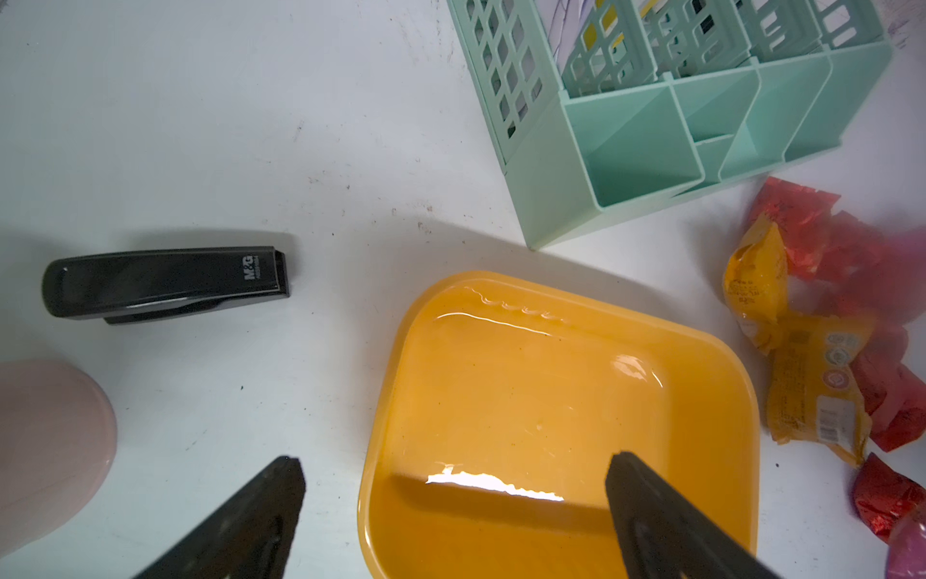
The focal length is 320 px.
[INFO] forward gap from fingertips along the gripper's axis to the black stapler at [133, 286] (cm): 8.7
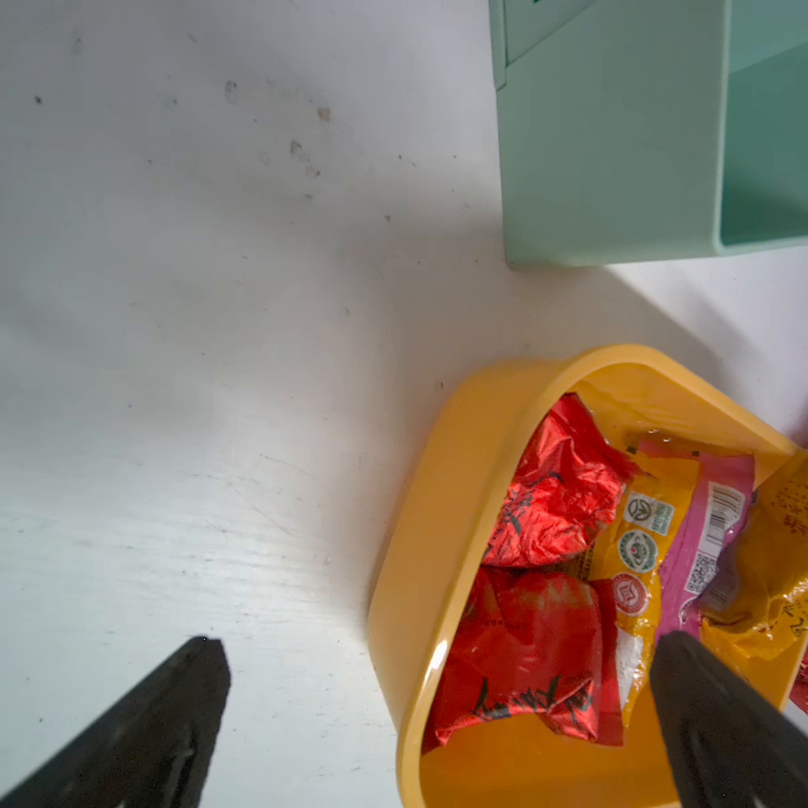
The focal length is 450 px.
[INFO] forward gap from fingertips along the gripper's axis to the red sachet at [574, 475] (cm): 7.0
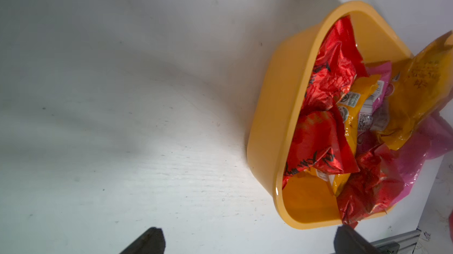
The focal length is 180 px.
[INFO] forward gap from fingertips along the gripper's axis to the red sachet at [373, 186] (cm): 5.8
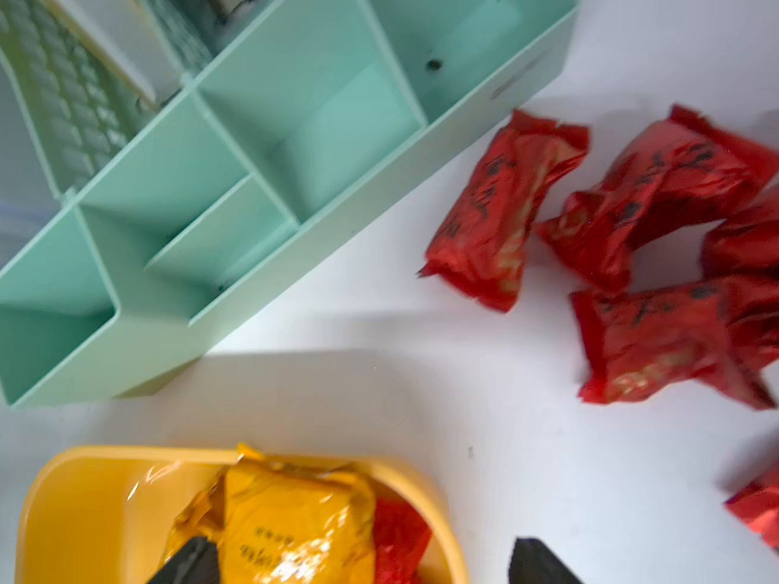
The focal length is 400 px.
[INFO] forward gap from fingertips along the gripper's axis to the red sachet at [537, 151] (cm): 13.7
